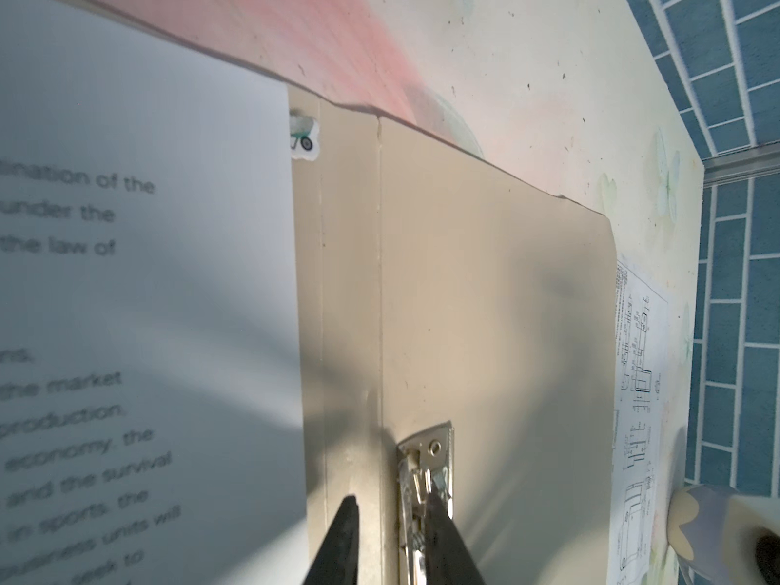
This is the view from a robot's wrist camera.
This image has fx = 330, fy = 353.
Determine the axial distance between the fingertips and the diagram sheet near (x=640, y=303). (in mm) 230
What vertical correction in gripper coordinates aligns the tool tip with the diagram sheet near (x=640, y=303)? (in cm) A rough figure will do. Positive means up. -4
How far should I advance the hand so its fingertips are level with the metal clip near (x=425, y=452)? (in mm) 33
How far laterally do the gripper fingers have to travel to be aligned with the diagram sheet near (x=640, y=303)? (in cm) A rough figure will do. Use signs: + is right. 25
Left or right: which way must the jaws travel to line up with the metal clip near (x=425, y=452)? right
